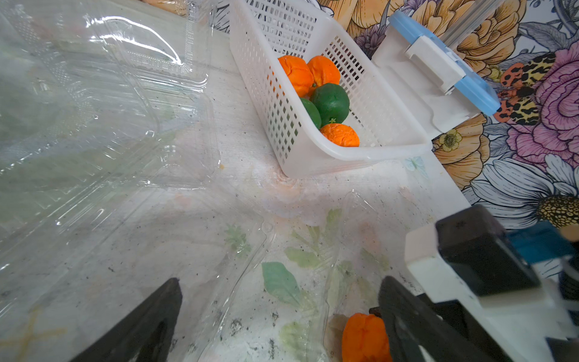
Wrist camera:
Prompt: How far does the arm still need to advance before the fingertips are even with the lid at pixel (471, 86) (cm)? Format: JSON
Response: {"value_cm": 28.9}

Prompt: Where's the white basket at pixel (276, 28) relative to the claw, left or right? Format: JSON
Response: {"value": "left"}

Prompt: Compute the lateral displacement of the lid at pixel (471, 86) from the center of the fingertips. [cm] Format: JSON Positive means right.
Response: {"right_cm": 30.4}

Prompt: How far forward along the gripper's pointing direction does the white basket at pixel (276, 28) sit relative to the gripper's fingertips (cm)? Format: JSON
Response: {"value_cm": 39.6}

